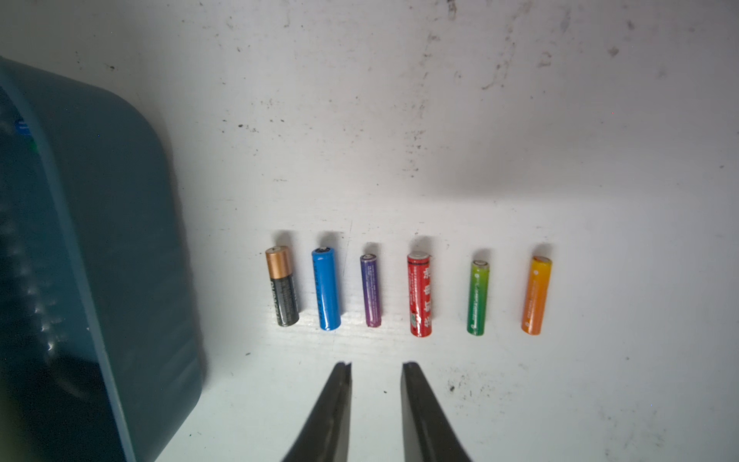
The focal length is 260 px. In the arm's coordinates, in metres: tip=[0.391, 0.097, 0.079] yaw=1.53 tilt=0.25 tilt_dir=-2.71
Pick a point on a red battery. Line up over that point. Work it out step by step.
Red battery: pixel (419, 270)
Spot straight below the gripper: (384, 286)
Offset right in the picture: about 0.021 m
Offset up in the picture: about 0.016 m
Picture right, in the arm's axes = (cos(yaw), sin(yaw)) = (cos(1.53), sin(1.53)) = (0.041, 0.999)
Picture up, in the arm's axes = (-sin(yaw), cos(yaw)) = (-0.999, 0.041)
Move = offset right * picture right + offset up * picture up = 0.021 * (0.041, 0.999) + 0.016 * (-0.999, 0.041) = (-0.015, 0.022) m
Target = tip + move = (0.391, 0.097) + (-0.015, 0.022) = (0.376, 0.119) m
Distance to move = sqrt((-0.015)^2 + 0.022^2) = 0.027 m
Lined up before the move (within 0.02 m)? 0.027 >= 0.02, so no
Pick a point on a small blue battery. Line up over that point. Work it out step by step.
Small blue battery: pixel (324, 266)
Spot straight below the gripper: (384, 286)
Offset right in the picture: about -0.035 m
Offset up in the picture: about 0.015 m
Picture right, in the arm's axes = (cos(yaw), sin(yaw)) = (cos(1.53), sin(1.53)) = (0.041, 0.999)
Picture up, in the arm's axes = (-sin(yaw), cos(yaw)) = (-0.999, 0.041)
Move = offset right * picture right + offset up * picture up = -0.035 * (0.041, 0.999) + 0.015 * (-0.999, 0.041) = (-0.016, -0.034) m
Target = tip + move = (0.391, 0.097) + (-0.016, -0.034) = (0.375, 0.063) m
Distance to move = sqrt((-0.016)^2 + (-0.034)^2) = 0.038 m
Lined up before the move (within 0.02 m)? 0.038 >= 0.02, so no
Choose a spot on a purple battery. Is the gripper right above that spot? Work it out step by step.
Purple battery: pixel (368, 260)
Spot straight below the gripper: (384, 286)
Offset right in the picture: about -0.009 m
Offset up in the picture: about 0.019 m
Picture right, in the arm's axes = (cos(yaw), sin(yaw)) = (cos(1.53), sin(1.53)) = (0.041, 0.999)
Picture up, in the arm's axes = (-sin(yaw), cos(yaw)) = (-0.999, 0.041)
Move = offset right * picture right + offset up * picture up = -0.009 * (0.041, 0.999) + 0.019 * (-0.999, 0.041) = (-0.019, -0.008) m
Target = tip + move = (0.391, 0.097) + (-0.019, -0.008) = (0.372, 0.089) m
Distance to move = sqrt((-0.019)^2 + (-0.008)^2) = 0.021 m
Lined up (within 0.02 m)? 0.021 >= 0.02, so no
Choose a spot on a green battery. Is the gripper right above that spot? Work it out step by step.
Green battery: pixel (481, 268)
Spot straight below the gripper: (384, 286)
Offset right in the picture: about 0.055 m
Offset up in the picture: about 0.017 m
Picture right, in the arm's axes = (cos(yaw), sin(yaw)) = (cos(1.53), sin(1.53)) = (0.041, 0.999)
Picture up, in the arm's axes = (-sin(yaw), cos(yaw)) = (-0.999, 0.041)
Move = offset right * picture right + offset up * picture up = 0.055 * (0.041, 0.999) + 0.017 * (-0.999, 0.041) = (-0.015, 0.056) m
Target = tip + move = (0.391, 0.097) + (-0.015, 0.056) = (0.376, 0.153) m
Distance to move = sqrt((-0.015)^2 + 0.056^2) = 0.058 m
Lined up (within 0.02 m)? 0.058 >= 0.02, so no
